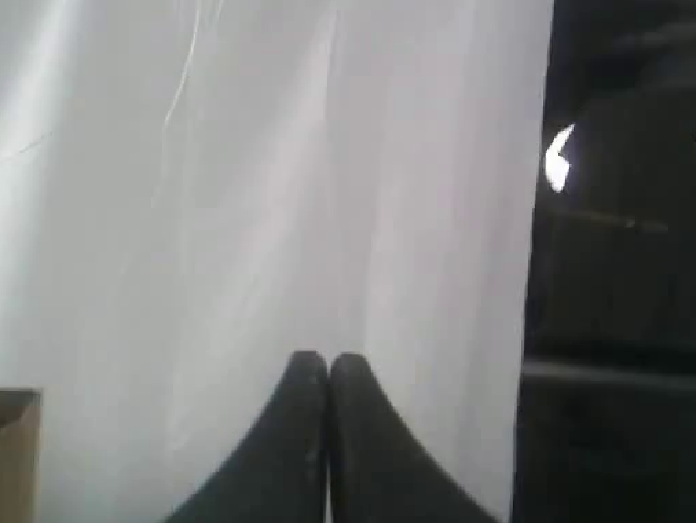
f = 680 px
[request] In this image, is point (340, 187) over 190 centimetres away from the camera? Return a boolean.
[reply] false
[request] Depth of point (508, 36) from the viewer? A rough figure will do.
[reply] 84 centimetres
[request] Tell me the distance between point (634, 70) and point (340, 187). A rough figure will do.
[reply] 74 centimetres
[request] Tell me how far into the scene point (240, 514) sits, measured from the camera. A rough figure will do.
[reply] 7 centimetres
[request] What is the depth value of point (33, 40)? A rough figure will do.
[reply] 75 centimetres
